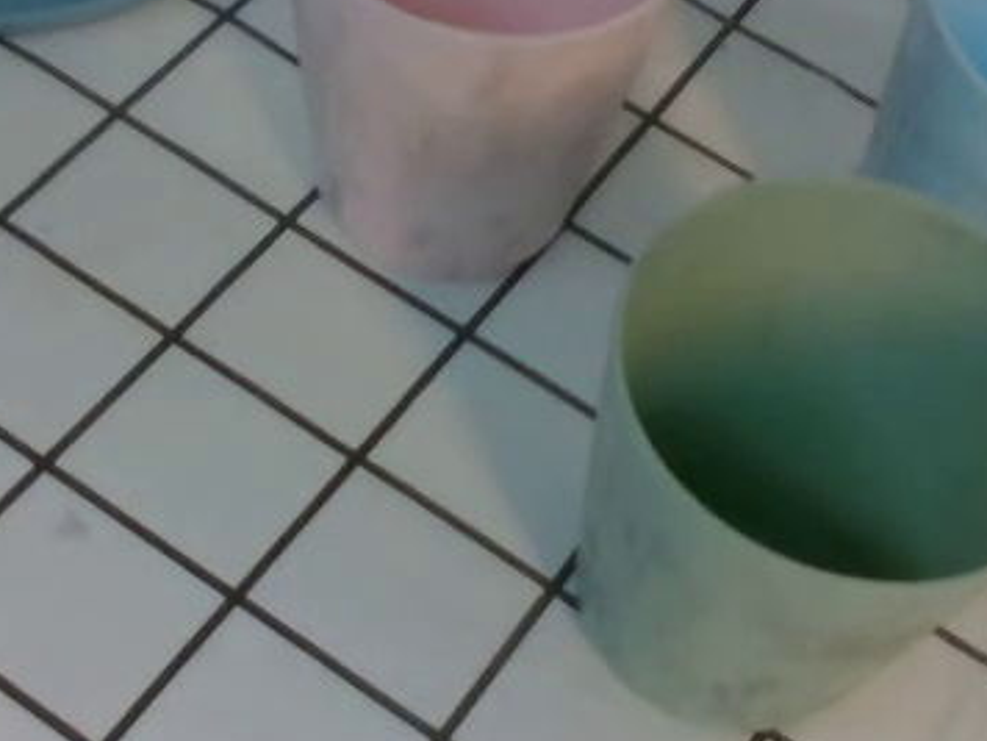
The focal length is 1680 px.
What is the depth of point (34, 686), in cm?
30.8
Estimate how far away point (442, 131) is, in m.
0.314
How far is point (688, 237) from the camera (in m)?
0.275
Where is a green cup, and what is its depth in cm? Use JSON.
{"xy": [833, 450], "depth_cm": 32.2}
